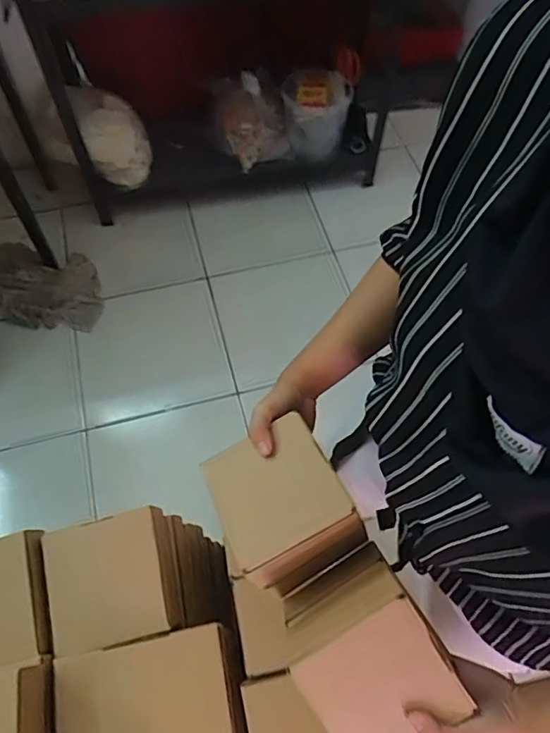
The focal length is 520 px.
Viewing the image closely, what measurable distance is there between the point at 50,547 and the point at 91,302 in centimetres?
105.1

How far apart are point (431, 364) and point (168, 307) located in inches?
57.42

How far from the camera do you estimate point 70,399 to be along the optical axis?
1.578 metres

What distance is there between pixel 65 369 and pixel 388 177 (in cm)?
125.8

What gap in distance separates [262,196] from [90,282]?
2.085ft

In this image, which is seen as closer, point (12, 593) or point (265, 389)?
point (12, 593)

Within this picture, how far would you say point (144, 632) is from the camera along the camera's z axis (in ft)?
2.255

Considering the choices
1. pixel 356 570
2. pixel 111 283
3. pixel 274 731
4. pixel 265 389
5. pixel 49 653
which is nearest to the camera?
pixel 356 570

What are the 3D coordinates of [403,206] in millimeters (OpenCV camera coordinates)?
(438, -546, 1782)

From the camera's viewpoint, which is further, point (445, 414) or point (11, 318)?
point (11, 318)

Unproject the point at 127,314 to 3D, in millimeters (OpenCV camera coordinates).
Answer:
(-465, -163, 1650)

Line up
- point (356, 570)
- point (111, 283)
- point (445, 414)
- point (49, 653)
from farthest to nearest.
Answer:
point (111, 283)
point (49, 653)
point (356, 570)
point (445, 414)

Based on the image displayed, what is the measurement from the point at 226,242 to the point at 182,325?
1.025 ft

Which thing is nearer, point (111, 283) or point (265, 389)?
point (265, 389)

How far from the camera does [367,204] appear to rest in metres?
1.858

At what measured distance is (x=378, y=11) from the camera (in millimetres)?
1607

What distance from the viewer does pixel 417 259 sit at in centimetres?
32.6

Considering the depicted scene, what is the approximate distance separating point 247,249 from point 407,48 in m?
0.872

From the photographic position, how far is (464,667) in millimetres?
472

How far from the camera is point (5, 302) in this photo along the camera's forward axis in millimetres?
1549

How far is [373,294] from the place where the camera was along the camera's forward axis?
0.500 metres

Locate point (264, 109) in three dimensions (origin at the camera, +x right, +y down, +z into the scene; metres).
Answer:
(-0.032, -0.803, 1.636)

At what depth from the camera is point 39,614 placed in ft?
2.245
